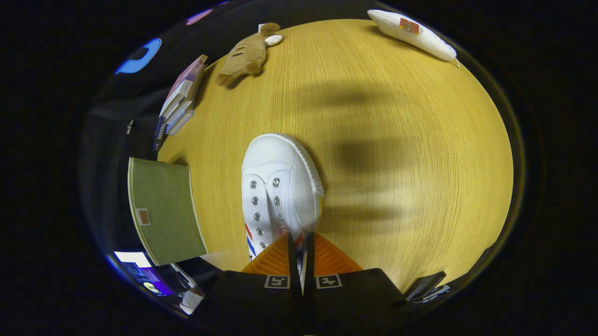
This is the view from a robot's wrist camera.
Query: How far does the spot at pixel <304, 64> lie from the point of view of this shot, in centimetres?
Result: approx. 20.5 cm
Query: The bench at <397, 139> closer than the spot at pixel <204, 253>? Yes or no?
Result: yes
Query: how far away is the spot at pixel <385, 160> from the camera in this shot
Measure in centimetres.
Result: approx. 15.5 cm
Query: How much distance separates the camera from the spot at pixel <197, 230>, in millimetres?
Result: approx. 301 mm
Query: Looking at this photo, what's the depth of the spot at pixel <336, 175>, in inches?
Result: approx. 7.1 in
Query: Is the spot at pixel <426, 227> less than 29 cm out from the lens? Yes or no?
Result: yes
